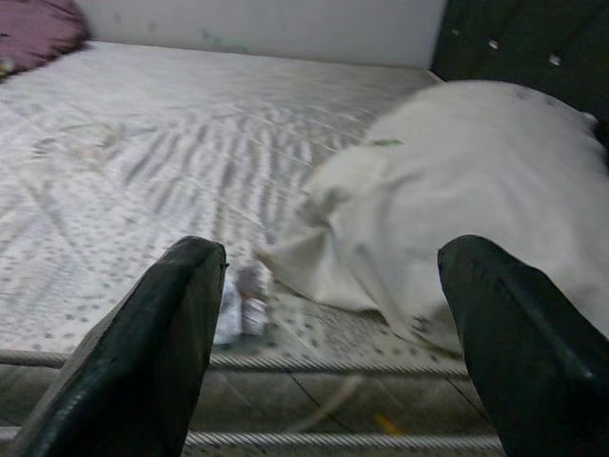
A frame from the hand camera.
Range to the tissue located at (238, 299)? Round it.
roughly 14 inches
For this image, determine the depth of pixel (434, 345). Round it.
roughly 14 inches
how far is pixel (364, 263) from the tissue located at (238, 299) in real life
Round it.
roughly 5 inches
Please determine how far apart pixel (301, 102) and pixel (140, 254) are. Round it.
roughly 26 inches
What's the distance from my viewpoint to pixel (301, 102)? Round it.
roughly 39 inches
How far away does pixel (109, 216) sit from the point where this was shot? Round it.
roughly 20 inches
